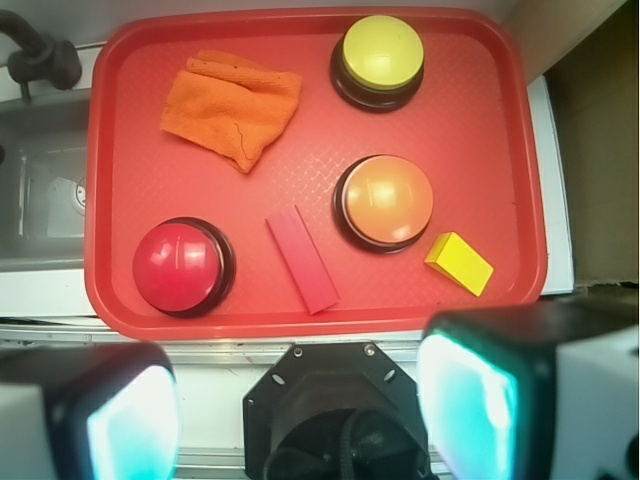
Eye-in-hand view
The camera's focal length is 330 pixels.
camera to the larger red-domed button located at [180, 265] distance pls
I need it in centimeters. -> 25.8cm
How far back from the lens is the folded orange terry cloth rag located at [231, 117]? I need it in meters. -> 0.304m
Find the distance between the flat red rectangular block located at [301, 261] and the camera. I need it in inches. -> 11.3in
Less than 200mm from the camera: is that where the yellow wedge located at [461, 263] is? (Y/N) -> N
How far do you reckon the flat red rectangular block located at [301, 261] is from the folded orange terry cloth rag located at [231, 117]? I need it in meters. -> 0.149m
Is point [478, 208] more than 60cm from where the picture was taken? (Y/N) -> N
